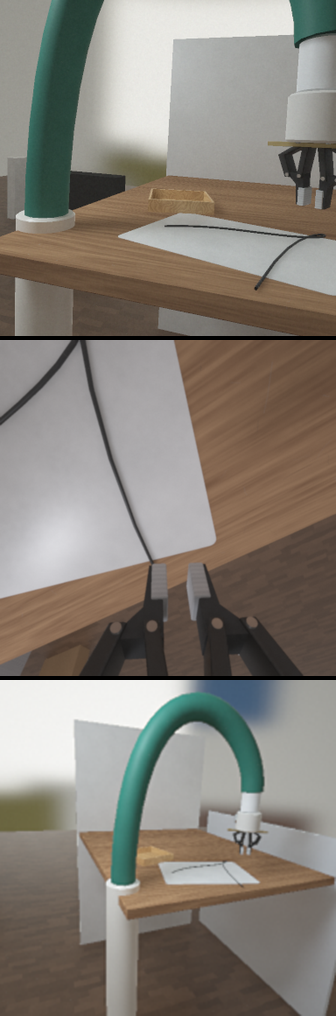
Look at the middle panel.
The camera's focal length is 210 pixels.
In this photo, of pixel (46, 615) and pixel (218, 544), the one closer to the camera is pixel (218, 544).
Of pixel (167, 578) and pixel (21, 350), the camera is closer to pixel (21, 350).
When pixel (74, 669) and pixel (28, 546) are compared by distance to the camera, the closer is pixel (28, 546).
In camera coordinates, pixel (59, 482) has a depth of 172 millimeters.
